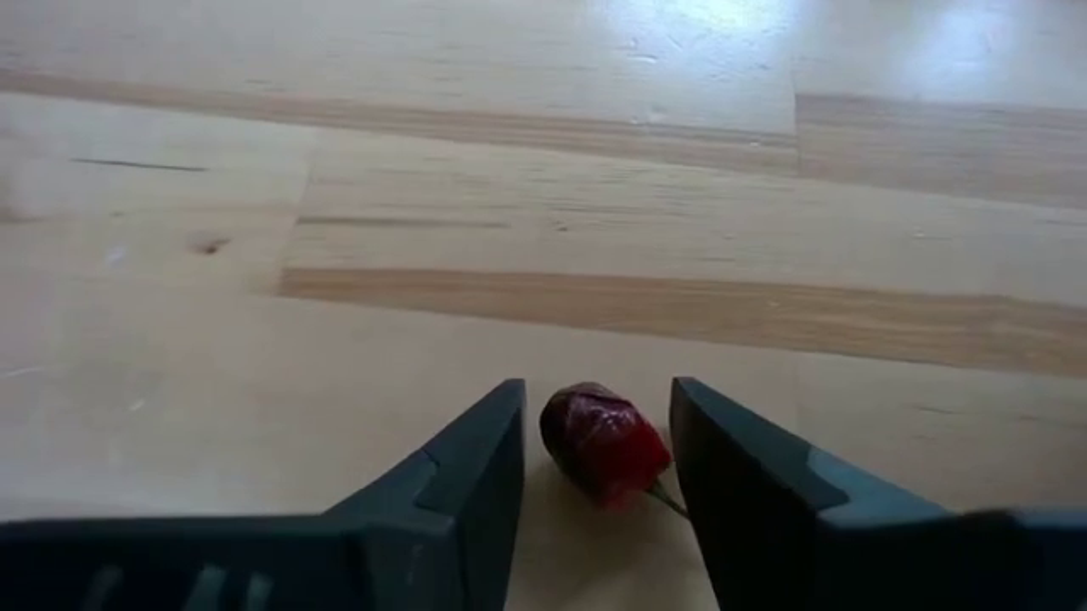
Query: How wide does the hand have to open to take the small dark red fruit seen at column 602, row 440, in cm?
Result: 1.7
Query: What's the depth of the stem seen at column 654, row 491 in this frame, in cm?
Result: 10.7
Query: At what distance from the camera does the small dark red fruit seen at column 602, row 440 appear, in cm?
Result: 9.6
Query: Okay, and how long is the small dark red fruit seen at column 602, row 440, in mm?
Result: 24
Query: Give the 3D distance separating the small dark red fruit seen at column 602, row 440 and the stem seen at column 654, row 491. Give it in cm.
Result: 2.0
